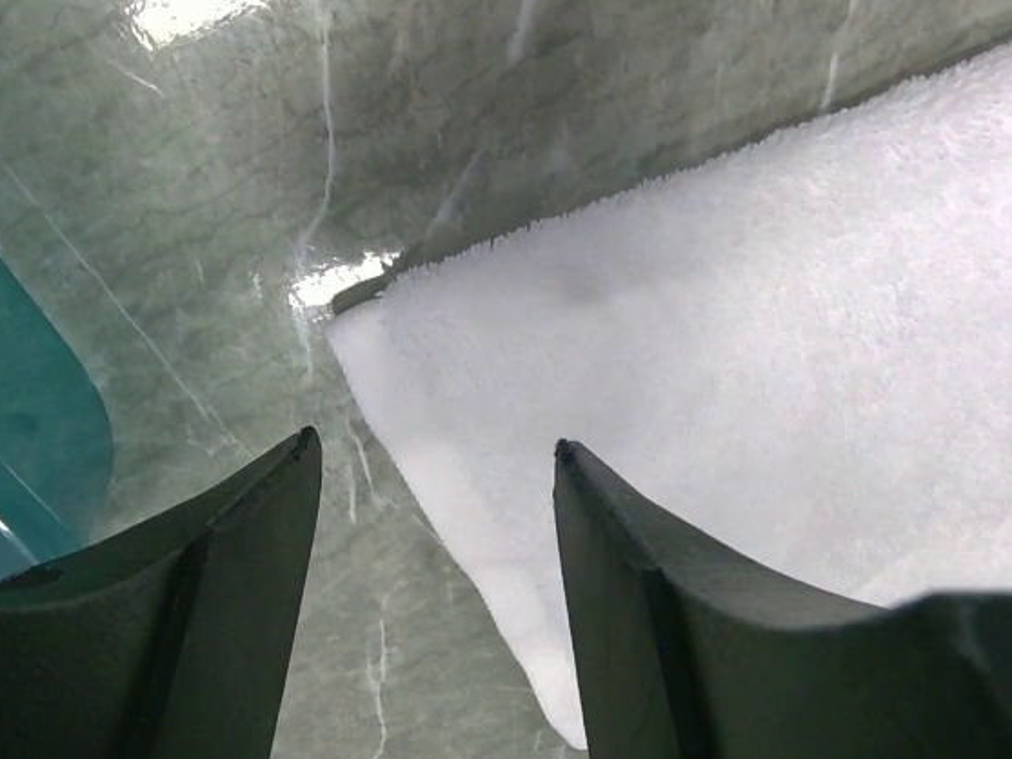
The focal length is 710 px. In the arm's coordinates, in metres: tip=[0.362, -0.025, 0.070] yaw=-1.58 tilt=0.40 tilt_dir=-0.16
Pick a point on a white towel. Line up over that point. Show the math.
White towel: pixel (791, 335)
Going straight down, the gripper lands at: (433, 335)
Gap right in the image ≈ 0.102 m
Gap up in the image ≈ -0.001 m
Image right, in the arm's axes = (cos(yaw), sin(yaw)) = (cos(-1.58), sin(-1.58)) = (-0.009, -1.000)
Image up, in the arm's axes = (-sin(yaw), cos(yaw)) = (1.000, -0.009)
Move = gap right × image right + gap up × image up = 0.102 × (-0.009, -1.000) + (-0.001) × (1.000, -0.009) = (-0.002, -0.102) m
Goal = tip + move = (0.362, -0.025) + (-0.002, -0.102) = (0.360, -0.127) m
Distance to move = √((-0.002)² + (-0.102)²) = 0.102 m
Already lined up (within 0.02 m)? 0.102 ≥ 0.02, so no
